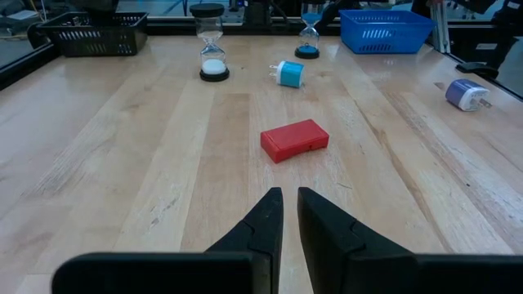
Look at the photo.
If the camera may only move in a straight line, which of the sand timer at x=215, y=76 or the red block at x=300, y=137 is the shorter trip to bump? Answer: the red block
Which way, left or right, should the view swing so the shot moves off the red block at x=300, y=137 and onto the sand timer at x=215, y=76? Answer: left
Suppose a gust pushed the red block at x=300, y=137 rightward in the camera's view. Would that bring it nearer to the sand timer at x=215, y=76 side to side? Answer: no
If a depth cutoff kept only the closer of the red block at x=300, y=137 and the sand timer at x=215, y=76, would the red block at x=300, y=137 be cut out? Answer: no
